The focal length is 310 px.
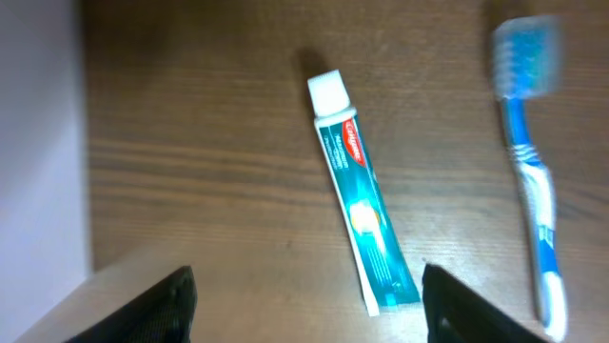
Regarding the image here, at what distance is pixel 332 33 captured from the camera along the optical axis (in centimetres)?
15.9

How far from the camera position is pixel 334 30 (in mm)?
158

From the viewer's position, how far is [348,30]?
15.8 cm

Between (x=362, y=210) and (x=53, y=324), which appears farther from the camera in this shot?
(x=53, y=324)

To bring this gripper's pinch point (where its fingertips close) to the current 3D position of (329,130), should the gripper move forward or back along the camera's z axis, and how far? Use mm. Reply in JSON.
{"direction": "forward", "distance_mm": 55}

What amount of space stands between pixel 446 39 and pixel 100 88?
7.37 inches

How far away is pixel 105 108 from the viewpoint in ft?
0.563

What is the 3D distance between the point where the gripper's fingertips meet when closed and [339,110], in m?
0.084

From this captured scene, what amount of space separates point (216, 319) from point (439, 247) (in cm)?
15.1

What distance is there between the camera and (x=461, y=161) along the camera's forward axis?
173 millimetres

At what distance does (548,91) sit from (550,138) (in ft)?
0.084

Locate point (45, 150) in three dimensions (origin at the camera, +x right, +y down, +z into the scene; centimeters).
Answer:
(-12.9, -1.0, 15.4)

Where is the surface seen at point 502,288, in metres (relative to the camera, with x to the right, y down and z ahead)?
(0.126, 0.074, 0.192)

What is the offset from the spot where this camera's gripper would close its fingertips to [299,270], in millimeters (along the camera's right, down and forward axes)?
(-1, 28, 99)

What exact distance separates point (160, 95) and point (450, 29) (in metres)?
0.157

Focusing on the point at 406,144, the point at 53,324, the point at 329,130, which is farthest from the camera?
the point at 53,324

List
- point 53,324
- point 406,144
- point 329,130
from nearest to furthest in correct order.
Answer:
point 329,130 → point 406,144 → point 53,324

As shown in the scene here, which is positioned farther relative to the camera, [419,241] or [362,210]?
[419,241]

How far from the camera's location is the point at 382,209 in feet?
0.536

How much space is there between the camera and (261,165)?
0.177m

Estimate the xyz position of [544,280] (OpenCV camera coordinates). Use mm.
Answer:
(145, 66, 182)

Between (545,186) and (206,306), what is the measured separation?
213mm

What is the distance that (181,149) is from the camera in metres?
0.176

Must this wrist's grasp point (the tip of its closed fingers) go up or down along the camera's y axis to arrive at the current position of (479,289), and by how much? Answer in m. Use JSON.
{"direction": "down", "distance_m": 0.040}

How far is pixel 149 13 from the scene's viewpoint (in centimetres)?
15.9
